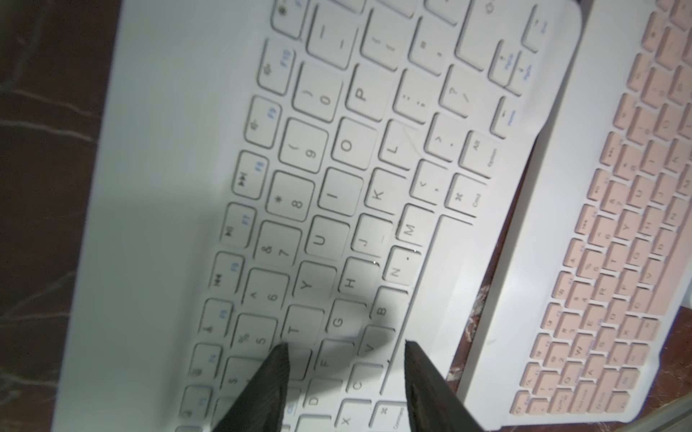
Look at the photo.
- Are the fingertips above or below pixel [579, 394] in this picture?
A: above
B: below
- A
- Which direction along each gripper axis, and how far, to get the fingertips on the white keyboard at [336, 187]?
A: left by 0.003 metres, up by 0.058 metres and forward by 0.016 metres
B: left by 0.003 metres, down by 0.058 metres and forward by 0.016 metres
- A
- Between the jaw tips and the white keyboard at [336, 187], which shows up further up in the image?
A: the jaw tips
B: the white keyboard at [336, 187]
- B
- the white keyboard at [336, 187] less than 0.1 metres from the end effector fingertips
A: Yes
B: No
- A
